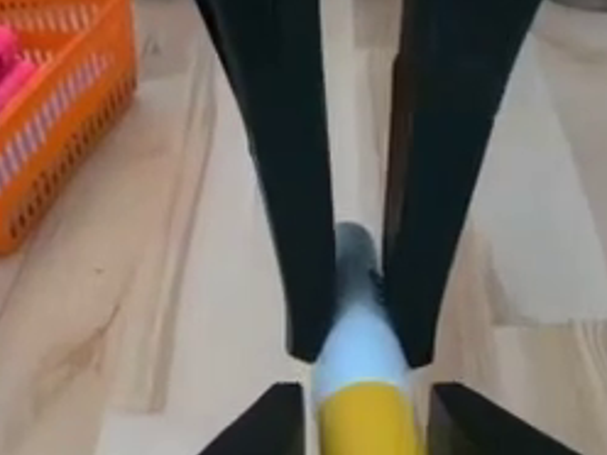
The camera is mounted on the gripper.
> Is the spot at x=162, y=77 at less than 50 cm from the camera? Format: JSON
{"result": true}
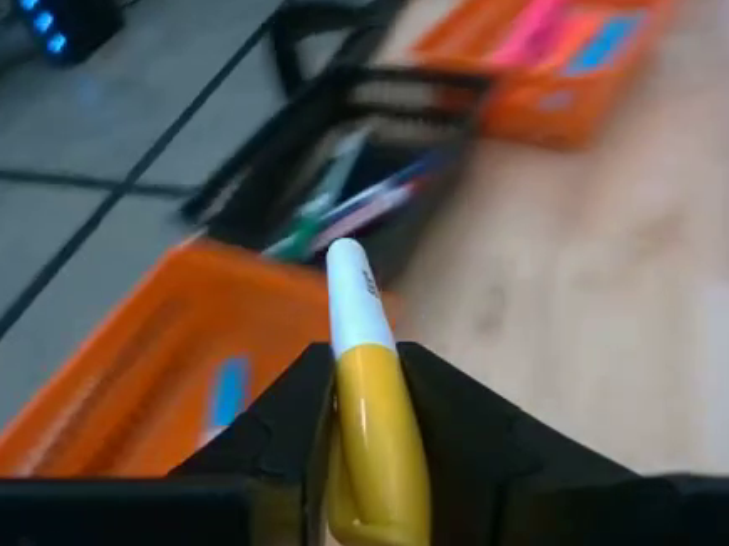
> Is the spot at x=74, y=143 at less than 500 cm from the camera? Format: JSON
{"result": true}
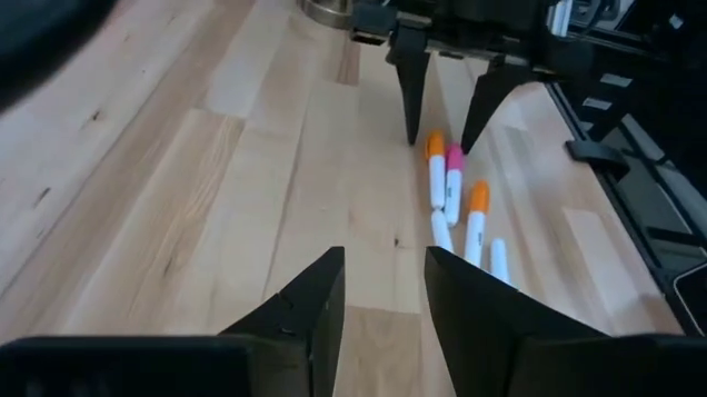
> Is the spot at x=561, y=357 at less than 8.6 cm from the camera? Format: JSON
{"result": true}
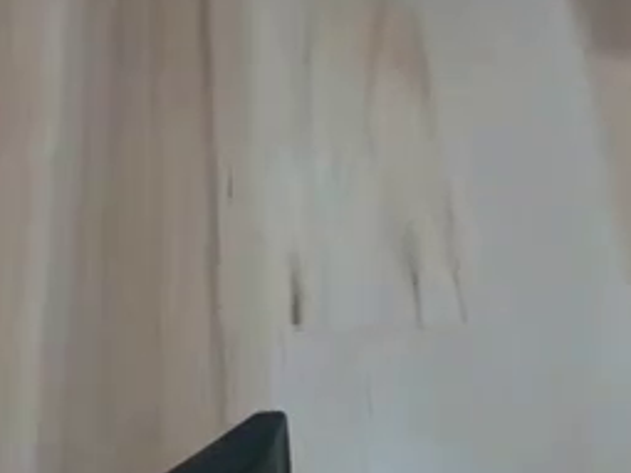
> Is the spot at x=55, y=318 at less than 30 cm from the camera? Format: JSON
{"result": true}
